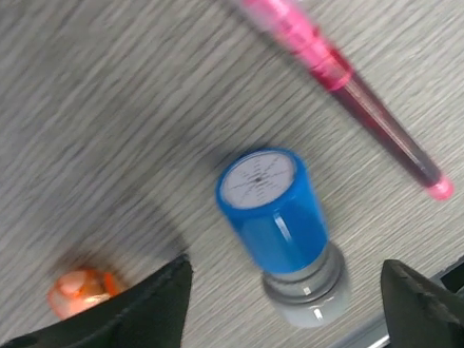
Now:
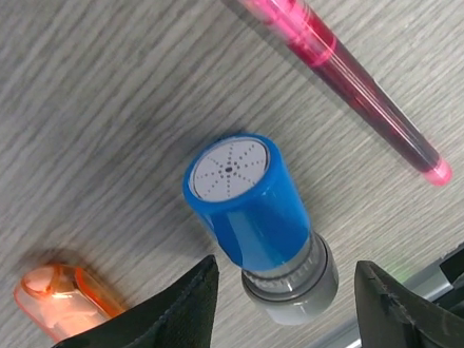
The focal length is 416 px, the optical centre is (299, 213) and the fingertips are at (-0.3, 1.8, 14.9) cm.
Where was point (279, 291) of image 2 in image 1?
[298, 294]
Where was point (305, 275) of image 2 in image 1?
[322, 280]
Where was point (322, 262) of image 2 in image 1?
[337, 268]
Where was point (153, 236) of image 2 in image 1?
[178, 243]
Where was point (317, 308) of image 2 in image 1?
[332, 312]
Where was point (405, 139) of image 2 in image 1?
[409, 157]
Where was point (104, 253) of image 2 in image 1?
[132, 259]
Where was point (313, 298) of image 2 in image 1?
[328, 303]
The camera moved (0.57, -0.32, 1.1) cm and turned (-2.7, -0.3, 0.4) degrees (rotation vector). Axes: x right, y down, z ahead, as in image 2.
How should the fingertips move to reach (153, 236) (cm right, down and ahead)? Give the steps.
In image 1: (178, 243)
Lens distortion: small
Corrected for the turn = (178, 243) rotated by (2.7, 0.3, -0.4) degrees = (181, 224)
Shift in x = 181 - 153 = 28 px
Pixels from centre = 181 - 299 = -118 px
Depth = (focal length * move right - pixels from centre * move ahead) / shift = (416 * 0.57 - (-118) * 1.1) / 28 = (237.12 - (-129.8)) / 28 = 366.92 / 28 = 13.1 cm
Right of the camera = (x - centre x) * depth / focal length = (153 - 299) * 13.1 / 416 = -4.6 cm
Down from the camera = (y - centre y) * depth / focal length = (236 - 213) * 13.1 / 416 = 0.7 cm
From the fingertips = (right, down, depth) - fingertips = (-4.6, 0.7, 13.1) - (-0.3, 1.8, 14.9) = (-4.3, -1.1, -1.8) cm
Between the fingers? no
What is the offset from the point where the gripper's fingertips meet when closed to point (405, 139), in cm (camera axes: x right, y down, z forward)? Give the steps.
In image 1: (409, 157)
Lens distortion: small
Corrected for the turn = (409, 157) rotated by (2.7, 0.3, -0.4) degrees = (412, 136)
Shift in x = 412 - 405 = 7 px, too small to triangulate
Estimated depth ≈ 12.9 cm
Right of the camera = (x - centre x) * depth / focal length = (405 - 299) * 12.9 / 416 = 3.3 cm
Down from the camera = (y - centre y) * depth / focal length = (139 - 213) * 12.9 / 416 = -2.3 cm
From the fingertips = (right, down, depth) - fingertips = (3.3, -2.3, 12.9) - (-0.3, 1.8, 14.9) = (3.6, -4.1, -2.0) cm
Between the fingers? no
